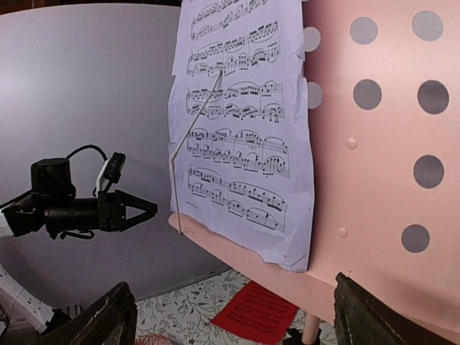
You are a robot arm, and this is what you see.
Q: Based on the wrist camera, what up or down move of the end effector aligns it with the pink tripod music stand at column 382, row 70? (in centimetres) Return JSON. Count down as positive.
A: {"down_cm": -9}
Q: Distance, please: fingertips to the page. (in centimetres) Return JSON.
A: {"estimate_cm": 14}
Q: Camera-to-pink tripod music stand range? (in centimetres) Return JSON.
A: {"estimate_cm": 12}
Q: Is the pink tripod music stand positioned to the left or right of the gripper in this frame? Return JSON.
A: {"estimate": "right"}
